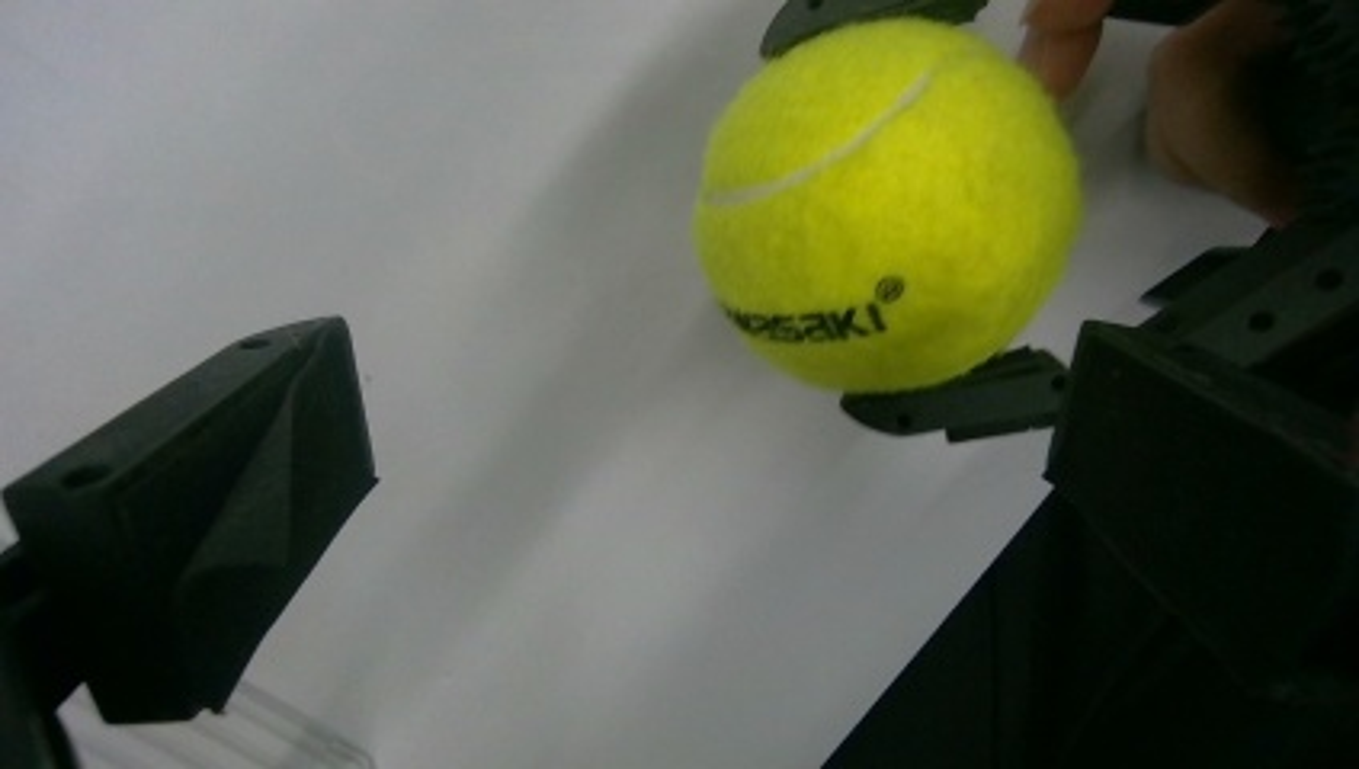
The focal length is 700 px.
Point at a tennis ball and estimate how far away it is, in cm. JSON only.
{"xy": [889, 203], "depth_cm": 10.0}
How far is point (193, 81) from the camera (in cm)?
17.4
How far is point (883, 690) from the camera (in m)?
0.218
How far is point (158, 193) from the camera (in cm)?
17.7
